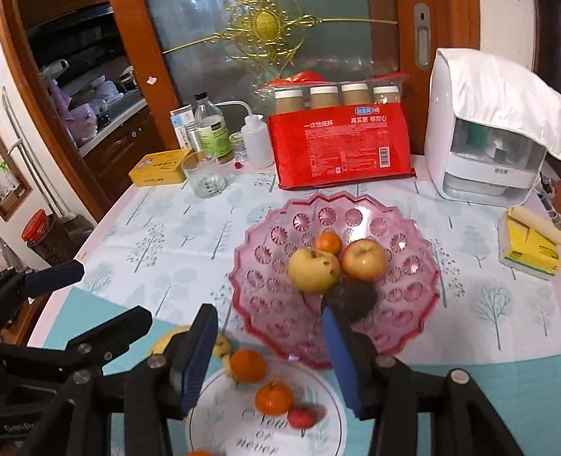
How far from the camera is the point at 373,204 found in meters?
0.396

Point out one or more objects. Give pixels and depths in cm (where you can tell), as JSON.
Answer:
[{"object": "banana", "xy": [165, 338]}, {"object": "bowl", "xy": [420, 280], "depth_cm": 30.7}]

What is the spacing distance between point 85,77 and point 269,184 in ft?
6.535

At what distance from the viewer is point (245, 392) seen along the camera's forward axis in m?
0.289

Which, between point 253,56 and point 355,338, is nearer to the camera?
point 355,338

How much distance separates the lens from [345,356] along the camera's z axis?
0.279 ft

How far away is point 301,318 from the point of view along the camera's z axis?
0.340 m

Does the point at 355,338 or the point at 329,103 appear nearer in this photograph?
the point at 355,338

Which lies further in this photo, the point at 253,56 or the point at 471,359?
the point at 253,56

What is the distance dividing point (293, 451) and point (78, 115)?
1691 mm

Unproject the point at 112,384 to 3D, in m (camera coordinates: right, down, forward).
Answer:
(-0.055, 0.051, 0.062)

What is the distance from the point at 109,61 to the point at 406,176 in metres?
2.381

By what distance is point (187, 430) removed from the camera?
25.4 centimetres

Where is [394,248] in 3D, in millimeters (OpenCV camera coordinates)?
(170, 29, 367)

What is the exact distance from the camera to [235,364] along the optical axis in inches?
11.24

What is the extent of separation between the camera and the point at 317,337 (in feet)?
1.000

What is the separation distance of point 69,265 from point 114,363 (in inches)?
10.98

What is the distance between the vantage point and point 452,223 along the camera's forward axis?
425 millimetres
